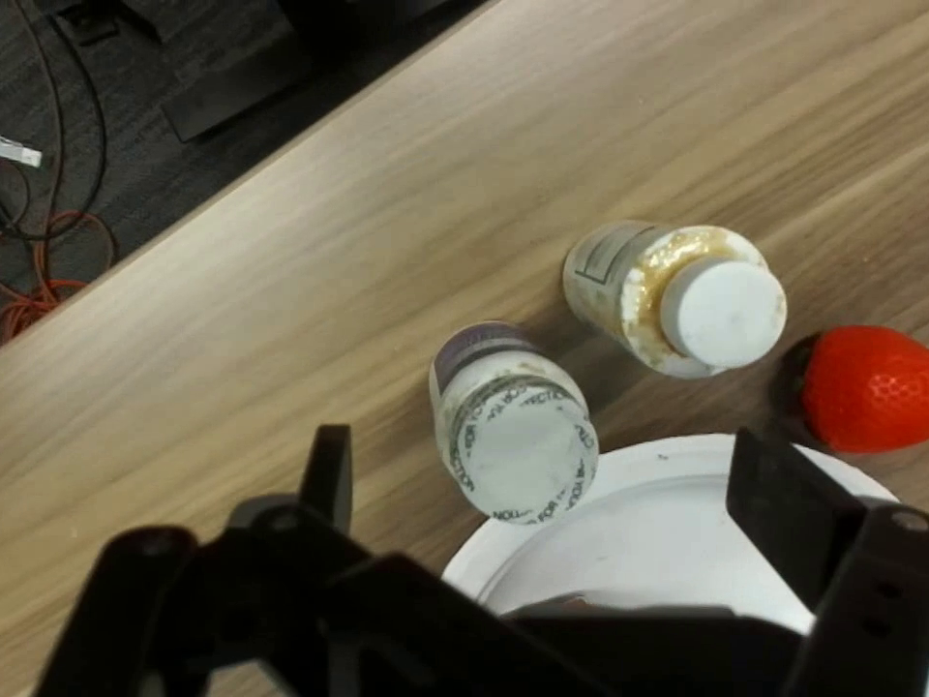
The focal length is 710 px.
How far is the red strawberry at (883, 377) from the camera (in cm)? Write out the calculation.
Physical size ≈ 4.2 cm
Endpoints: (883, 327), (883, 452)
Size in pixels = 452 - 327 = 125 px
Distance = focal length × physical size / size in pixels = 710 × 4.2 / 125 = 23.9 cm
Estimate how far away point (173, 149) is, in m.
1.282
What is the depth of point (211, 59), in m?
1.248
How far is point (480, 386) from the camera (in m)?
0.201
